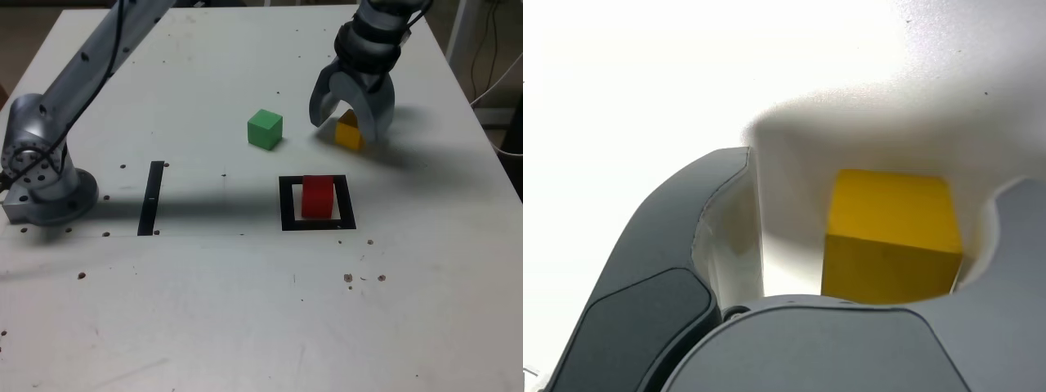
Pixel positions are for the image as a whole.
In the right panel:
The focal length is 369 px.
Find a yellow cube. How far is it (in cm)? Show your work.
Position in the image: (890, 242)
Endpoints: (826, 233), (962, 245)
Span in pixels = sqrt((962 - 826)^2 + (245 - 233)^2) = 137 px
Real span ≈ 4.0 cm
Distance = focal length * real span / span in pixels = 369 * 4.0 / 137 = 10.8 cm
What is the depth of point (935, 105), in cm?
12.3
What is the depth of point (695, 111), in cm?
15.3
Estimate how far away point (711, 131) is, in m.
0.156
